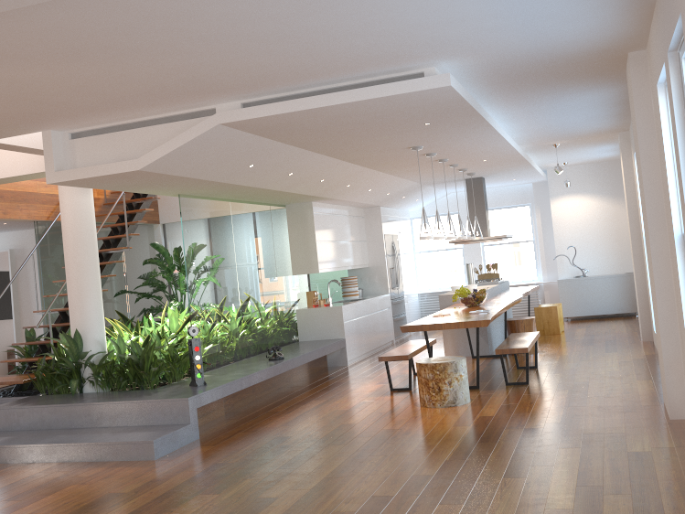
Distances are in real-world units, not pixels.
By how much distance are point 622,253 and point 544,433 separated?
9.08 m

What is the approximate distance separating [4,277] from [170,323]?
4.47 metres

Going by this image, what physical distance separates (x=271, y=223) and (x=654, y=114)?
584cm

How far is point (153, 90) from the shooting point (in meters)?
5.64

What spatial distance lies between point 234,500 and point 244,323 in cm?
476

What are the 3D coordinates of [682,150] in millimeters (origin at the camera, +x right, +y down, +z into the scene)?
(1847, -579, 4398)

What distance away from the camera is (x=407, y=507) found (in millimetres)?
4485

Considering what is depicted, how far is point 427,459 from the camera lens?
5485mm

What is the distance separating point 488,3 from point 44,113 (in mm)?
3454

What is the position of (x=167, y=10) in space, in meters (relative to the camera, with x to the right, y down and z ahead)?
(-0.87, -1.23, 4.02)

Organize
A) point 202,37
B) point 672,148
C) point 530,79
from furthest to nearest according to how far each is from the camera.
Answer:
1. point 530,79
2. point 672,148
3. point 202,37

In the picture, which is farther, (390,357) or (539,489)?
(390,357)

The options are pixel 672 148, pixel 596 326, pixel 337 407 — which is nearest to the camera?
pixel 672 148

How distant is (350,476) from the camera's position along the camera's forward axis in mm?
5236

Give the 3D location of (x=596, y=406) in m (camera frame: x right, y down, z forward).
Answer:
(2.08, 1.22, 6.66)

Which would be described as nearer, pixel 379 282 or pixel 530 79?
pixel 530 79

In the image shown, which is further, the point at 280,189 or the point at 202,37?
the point at 280,189

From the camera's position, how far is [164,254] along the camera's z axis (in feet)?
36.7

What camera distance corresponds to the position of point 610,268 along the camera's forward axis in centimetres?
1424

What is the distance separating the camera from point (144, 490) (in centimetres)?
541

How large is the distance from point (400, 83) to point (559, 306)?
762 centimetres

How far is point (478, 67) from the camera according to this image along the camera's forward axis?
5947 millimetres

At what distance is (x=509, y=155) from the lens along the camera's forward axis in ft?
33.8
